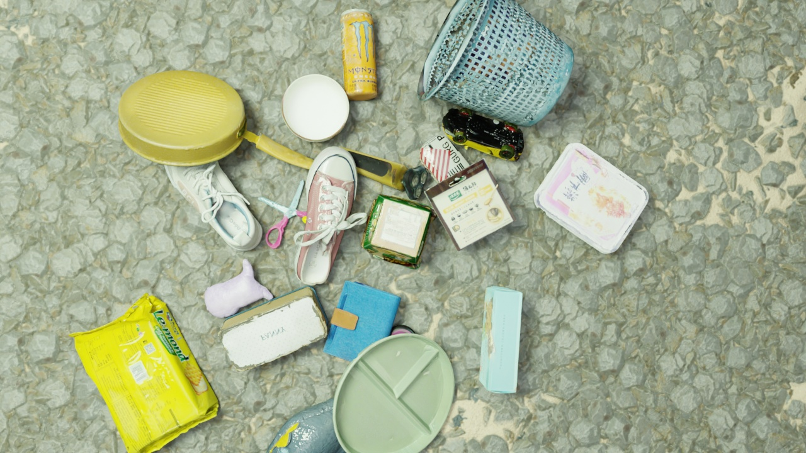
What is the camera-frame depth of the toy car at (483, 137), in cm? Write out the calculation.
Opposite edges: (442, 120), (524, 146)
Real size across the view ≈ 15.1 cm
Size in the image = sqrt((524 - 442)^2 + (146 - 120)^2) = 86 px
Focal length ≈ 580 px
Distance from the camera = focal length * real size / size in the image = 580 * 15.1 / 86 = 101.8 cm
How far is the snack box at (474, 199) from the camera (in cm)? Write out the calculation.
Opposite edges: (456, 173), (490, 234)
Real size across the view ≈ 11.8 cm
Size in the image = sqrt((490 - 456)^2 + (234 - 173)^2) = 70 px
Distance from the camera = focal length * real size / size in the image = 580 * 11.8 / 70 = 97.8 cm
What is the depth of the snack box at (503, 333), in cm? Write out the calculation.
Opposite edges: (504, 287), (497, 393)
Real size across the view ≈ 18.3 cm
Size in the image = sqrt((504 - 497)^2 + (393 - 287)^2) = 106 px
Distance from the camera = focal length * real size / size in the image = 580 * 18.3 / 106 = 100.1 cm
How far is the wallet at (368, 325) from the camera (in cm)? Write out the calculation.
Opposite edges: (372, 287), (349, 361)
Real size across the view ≈ 13.3 cm
Size in the image = sqrt((372 - 349)^2 + (361 - 287)^2) = 77 px
Distance from the camera = focal length * real size / size in the image = 580 * 13.3 / 77 = 100.2 cm
